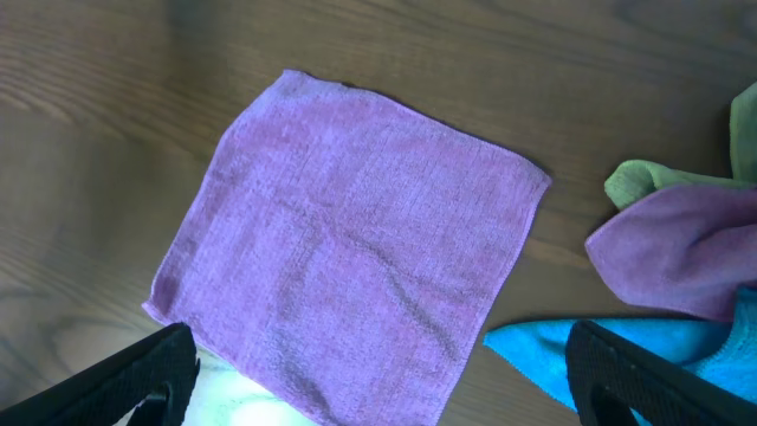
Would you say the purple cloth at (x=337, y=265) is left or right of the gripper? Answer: left
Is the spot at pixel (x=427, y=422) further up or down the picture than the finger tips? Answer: down
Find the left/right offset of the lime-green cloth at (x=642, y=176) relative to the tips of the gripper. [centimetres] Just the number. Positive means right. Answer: +22.4
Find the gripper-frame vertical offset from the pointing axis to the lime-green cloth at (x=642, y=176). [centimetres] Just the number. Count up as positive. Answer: -3.6
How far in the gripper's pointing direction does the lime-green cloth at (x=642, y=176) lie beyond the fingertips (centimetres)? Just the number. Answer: 23.4
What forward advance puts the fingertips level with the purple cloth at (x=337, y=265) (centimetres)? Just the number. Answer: 23.4
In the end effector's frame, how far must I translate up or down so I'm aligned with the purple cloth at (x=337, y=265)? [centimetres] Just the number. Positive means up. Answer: -12.5
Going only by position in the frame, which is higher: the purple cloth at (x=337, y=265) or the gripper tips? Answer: the purple cloth at (x=337, y=265)
